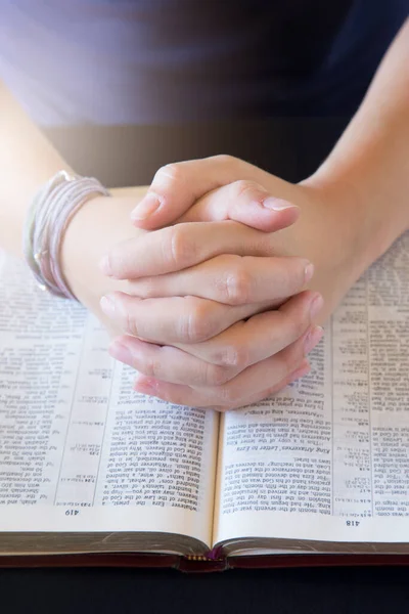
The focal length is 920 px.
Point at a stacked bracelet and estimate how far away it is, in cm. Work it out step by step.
Pixel: (54, 226)
Endpoints: (39, 286), (69, 174)
Apparent size = √((69 - 39)² + (286 - 174)²) = 116 px
Real size ≈ 5.6 cm
Depth = focal length × real size / apparent size = 920 × 5.6 / 116 = 44.4 cm
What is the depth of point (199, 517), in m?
0.396
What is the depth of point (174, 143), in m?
0.557
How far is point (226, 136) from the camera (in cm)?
55.8
